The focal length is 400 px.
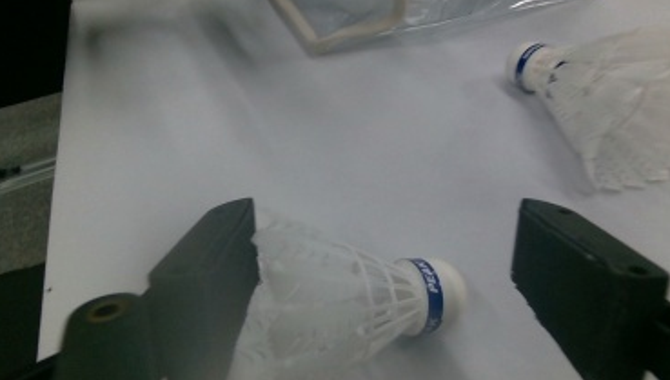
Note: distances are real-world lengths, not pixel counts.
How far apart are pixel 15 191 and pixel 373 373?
139.4 centimetres

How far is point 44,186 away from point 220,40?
1.16 m

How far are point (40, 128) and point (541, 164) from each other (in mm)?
1606

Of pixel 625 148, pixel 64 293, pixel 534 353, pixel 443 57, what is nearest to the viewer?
pixel 534 353

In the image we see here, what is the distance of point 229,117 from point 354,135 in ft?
0.26

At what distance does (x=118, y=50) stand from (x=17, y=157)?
1271 mm

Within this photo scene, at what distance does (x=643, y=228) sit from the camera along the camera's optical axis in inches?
6.52

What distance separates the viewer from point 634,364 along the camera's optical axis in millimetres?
66

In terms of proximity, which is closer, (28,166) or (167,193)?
(167,193)

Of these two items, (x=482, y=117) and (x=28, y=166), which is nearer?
(x=482, y=117)

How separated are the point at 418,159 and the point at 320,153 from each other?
0.171 ft

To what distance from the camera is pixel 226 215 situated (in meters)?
0.09

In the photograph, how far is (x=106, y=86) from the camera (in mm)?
274

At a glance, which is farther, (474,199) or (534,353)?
(474,199)

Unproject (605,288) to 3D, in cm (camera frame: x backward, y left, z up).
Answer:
(-6.6, -4.7, -1.7)

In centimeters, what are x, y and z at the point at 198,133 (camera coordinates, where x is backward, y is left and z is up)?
(-23.3, 7.9, 3.3)

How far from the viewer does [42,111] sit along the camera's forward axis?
141.9cm

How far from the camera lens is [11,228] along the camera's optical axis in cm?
107.7

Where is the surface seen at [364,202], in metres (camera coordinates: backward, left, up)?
(-0.188, -0.014, -0.006)

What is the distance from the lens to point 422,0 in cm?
31.3

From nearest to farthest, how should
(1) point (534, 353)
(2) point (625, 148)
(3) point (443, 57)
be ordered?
(1) point (534, 353)
(2) point (625, 148)
(3) point (443, 57)

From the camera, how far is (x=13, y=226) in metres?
1.08

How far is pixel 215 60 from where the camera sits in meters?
0.28
